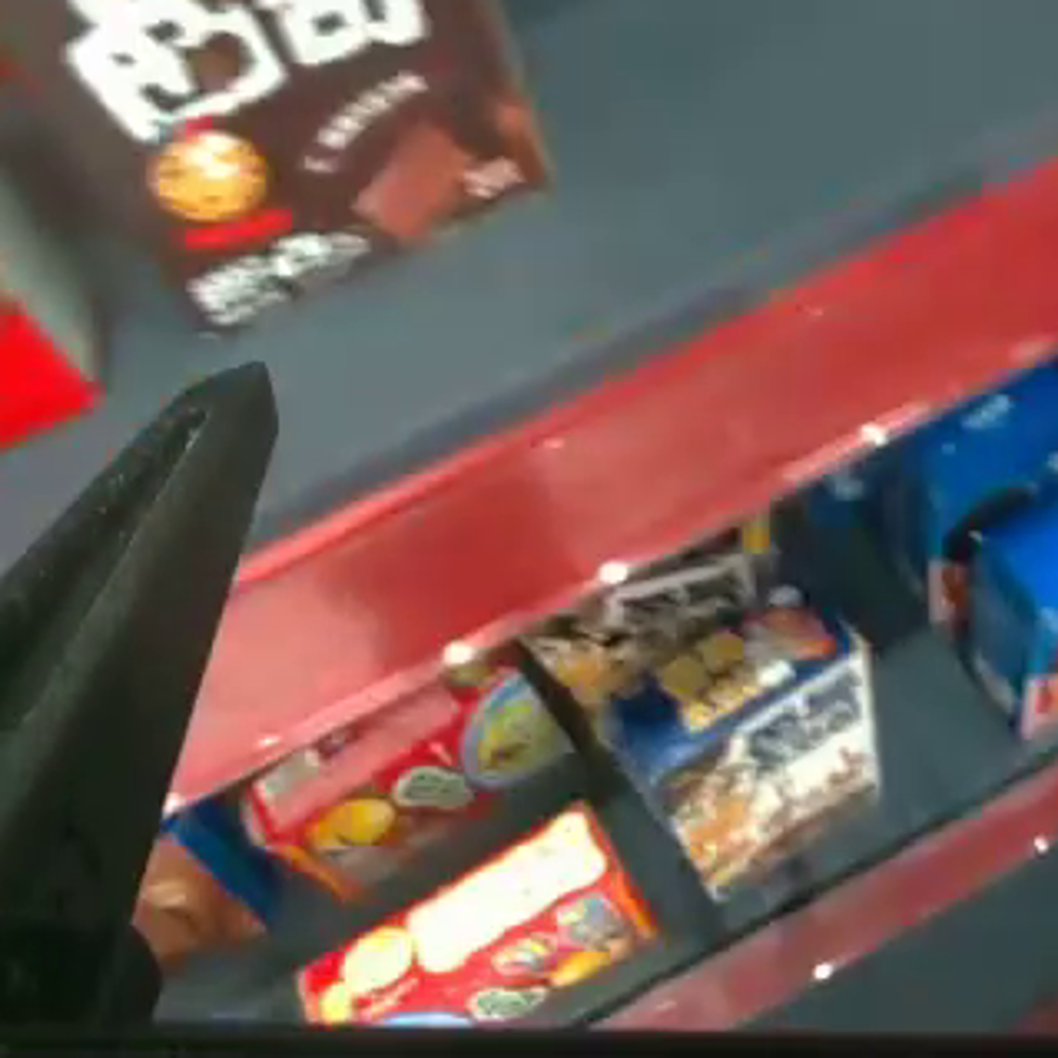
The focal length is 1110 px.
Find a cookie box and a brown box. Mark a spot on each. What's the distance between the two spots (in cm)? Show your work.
Cookie box: at (737, 727), depth ≈ 45.1 cm
Brown box: at (237, 8), depth ≈ 20.7 cm
Gap in the image plane ≈ 22.7 cm
Depth gap = 45.1 − 20.7 = 24.4 cm
Total distance = √(gap in the image plane² + depth gap²) = √(22.7² + 24.4²) = 33.3 cm
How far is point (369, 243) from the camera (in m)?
0.254
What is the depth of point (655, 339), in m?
0.230
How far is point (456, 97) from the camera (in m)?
0.239
